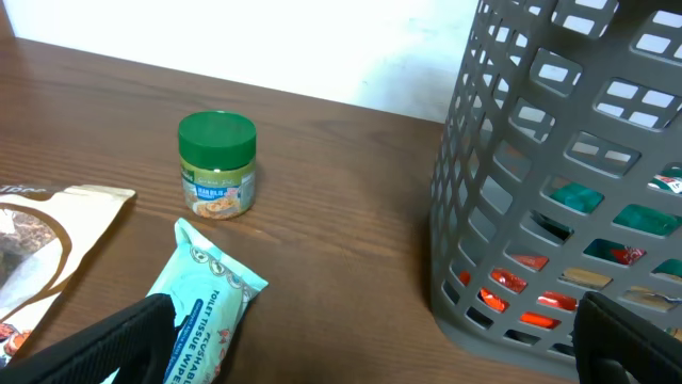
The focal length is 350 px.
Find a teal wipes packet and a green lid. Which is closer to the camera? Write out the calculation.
Teal wipes packet: at (208, 309), depth ≈ 21.3 cm
Green lid: at (218, 165), depth ≈ 29.3 cm
Depths: 21.3 < 29.3
Closer to the camera: teal wipes packet
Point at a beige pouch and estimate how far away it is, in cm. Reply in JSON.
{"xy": [44, 245], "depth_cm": 25.2}
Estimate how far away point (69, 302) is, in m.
0.24
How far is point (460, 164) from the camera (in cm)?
25.6
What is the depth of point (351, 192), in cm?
41.0
